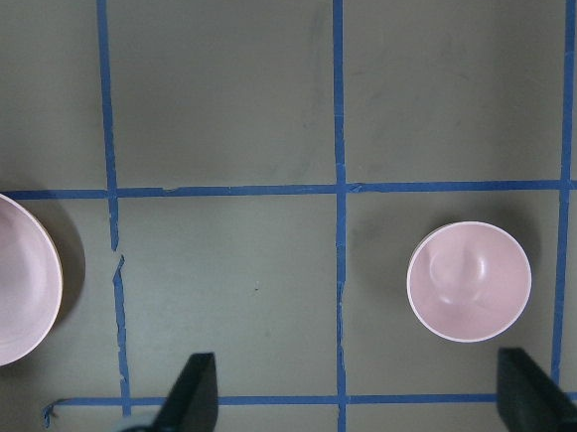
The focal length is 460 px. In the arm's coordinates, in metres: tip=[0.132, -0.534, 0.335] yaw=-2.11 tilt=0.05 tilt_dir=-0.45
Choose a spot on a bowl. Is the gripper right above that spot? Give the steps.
Bowl: at (469, 282)
Going straight down, the gripper lands at: (335, 233)
Error right in the image ≈ 0.142 m
Error up in the image ≈ -0.056 m
Image right, in the arm's axes = (cos(yaw), sin(yaw)) = (cos(-2.11), sin(-2.11)) = (-0.513, -0.858)
Image up, in the arm's axes = (-sin(yaw), cos(yaw)) = (0.858, -0.513)
Move = error right · image right + error up · image up = 0.142 · (-0.513, -0.858) + (-0.056) · (0.858, -0.513) = (-0.121, -0.093) m
Target = tip + move = (0.132, -0.534) + (-0.121, -0.093) = (0.011, -0.627) m
Distance to move = √((-0.121)² + (-0.093)²) = 0.153 m
Lined up (within 0.02 m)? 0.153 ≥ 0.02, so no
